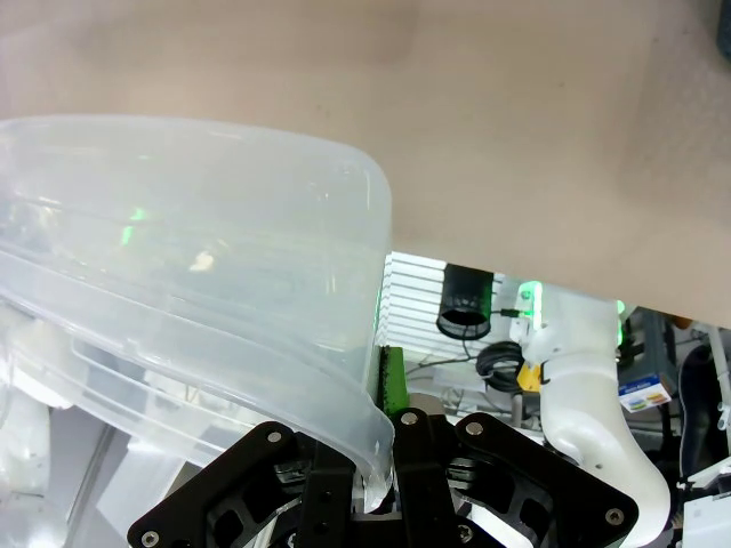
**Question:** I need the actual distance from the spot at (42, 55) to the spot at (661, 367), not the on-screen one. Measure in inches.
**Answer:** roughly 75.2 in

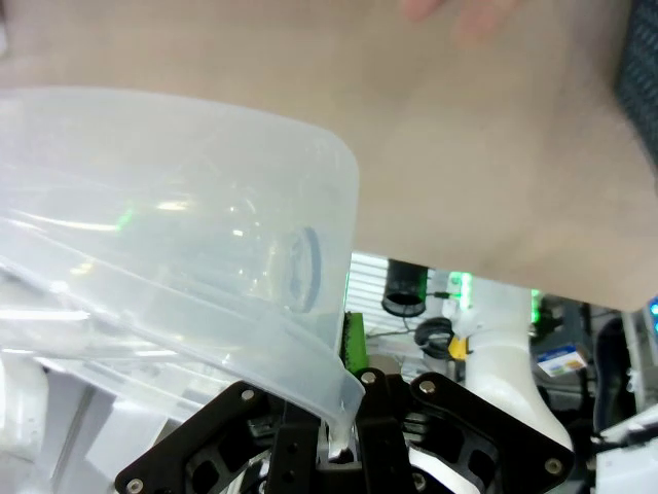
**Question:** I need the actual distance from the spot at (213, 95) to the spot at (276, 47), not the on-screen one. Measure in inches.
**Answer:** roughly 3.5 in

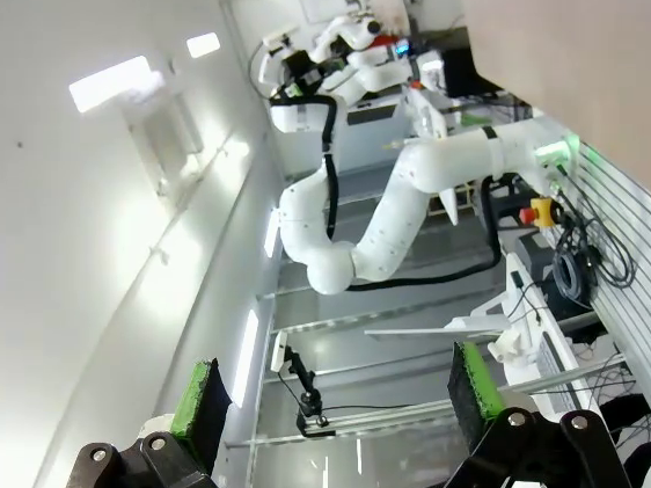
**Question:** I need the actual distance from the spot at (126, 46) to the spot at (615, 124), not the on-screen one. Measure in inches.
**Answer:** roughly 150.6 in

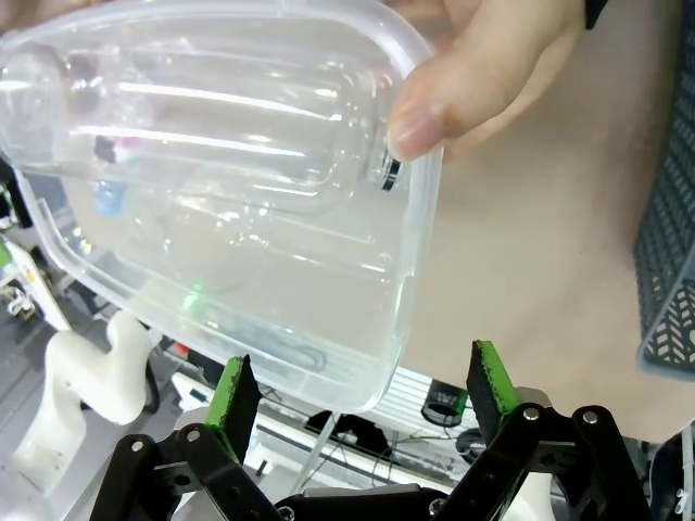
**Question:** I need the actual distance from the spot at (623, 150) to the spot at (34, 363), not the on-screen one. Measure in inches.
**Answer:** roughly 165.1 in

